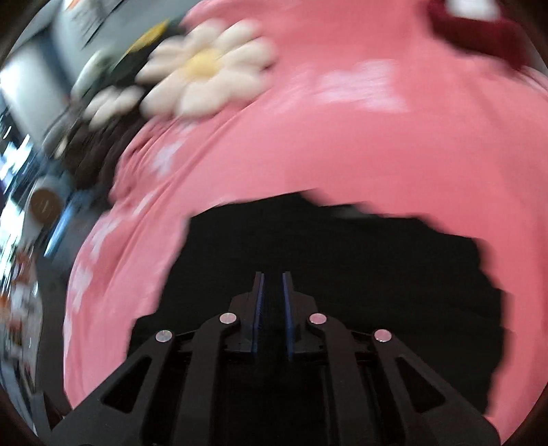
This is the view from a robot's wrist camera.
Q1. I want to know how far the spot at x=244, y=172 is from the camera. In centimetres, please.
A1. The range from the camera to the spot at x=244, y=172 is 33.9 centimetres.

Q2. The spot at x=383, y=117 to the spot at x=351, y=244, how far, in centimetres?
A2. The straight-line distance between the spot at x=383, y=117 and the spot at x=351, y=244 is 33.1 centimetres.

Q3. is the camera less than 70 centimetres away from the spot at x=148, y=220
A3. Yes

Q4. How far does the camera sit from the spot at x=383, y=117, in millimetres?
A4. Looking through the camera, the spot at x=383, y=117 is about 363 millimetres away.

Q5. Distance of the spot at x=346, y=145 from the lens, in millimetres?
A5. The depth of the spot at x=346, y=145 is 323 millimetres.

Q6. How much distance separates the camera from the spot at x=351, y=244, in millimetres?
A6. The spot at x=351, y=244 appears at a camera distance of 198 millimetres.

